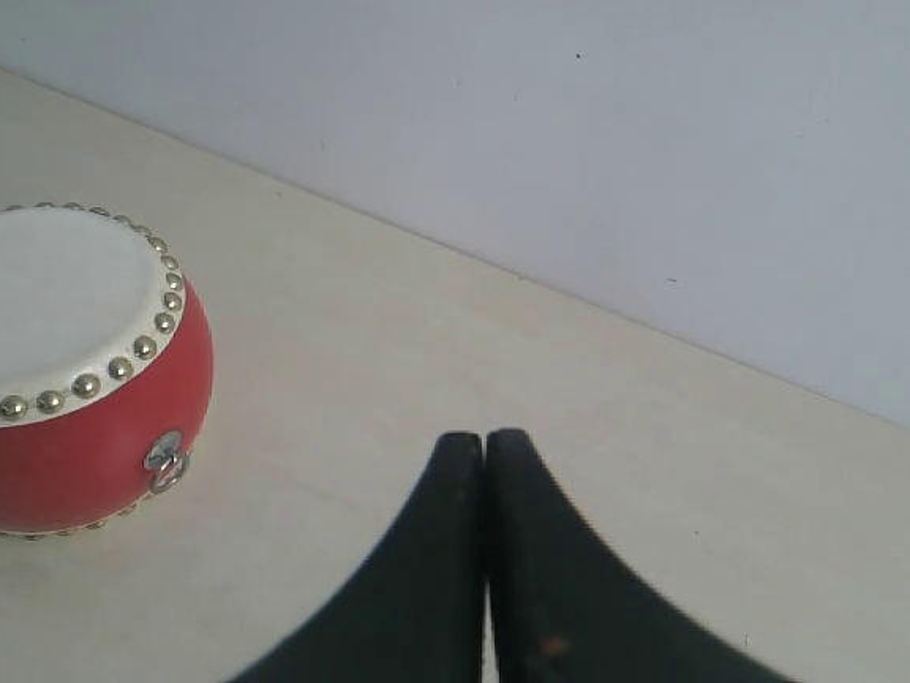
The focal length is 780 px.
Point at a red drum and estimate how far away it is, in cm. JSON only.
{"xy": [92, 362], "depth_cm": 30.9}
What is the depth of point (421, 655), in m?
0.06
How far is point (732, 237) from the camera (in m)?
0.46
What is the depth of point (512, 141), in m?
0.48
